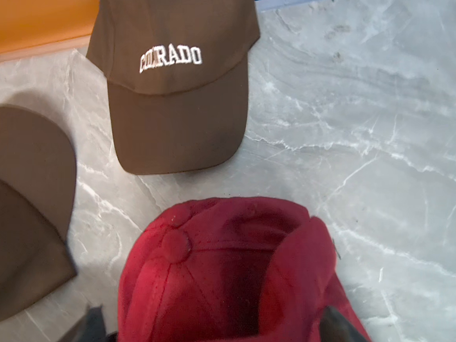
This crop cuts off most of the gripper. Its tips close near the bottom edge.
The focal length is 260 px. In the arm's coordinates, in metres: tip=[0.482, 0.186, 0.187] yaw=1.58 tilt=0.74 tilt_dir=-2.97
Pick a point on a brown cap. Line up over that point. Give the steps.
Brown cap: at (177, 26)
Where the gripper would land: (238, 277)
Gap right in the image ~ -0.048 m
Gap up in the image ~ 0.207 m
Image right, in the arm's axes = (cos(yaw), sin(yaw)) = (cos(1.58), sin(1.58)) = (-0.009, 1.000)
Image up, in the arm's axes = (-sin(yaw), cos(yaw)) = (-1.000, -0.009)
Move = gap right * image right + gap up * image up = -0.048 * (-0.009, 1.000) + 0.207 * (-1.000, -0.009) = (-0.207, -0.050) m
Target = tip + move = (0.482, 0.186) + (-0.207, -0.050) = (0.275, 0.136) m
Length of the move = sqrt((-0.207)**2 + (-0.050)**2) = 0.213 m
Lined up before the move (within 0.02 m)? 0.213 >= 0.02, so no
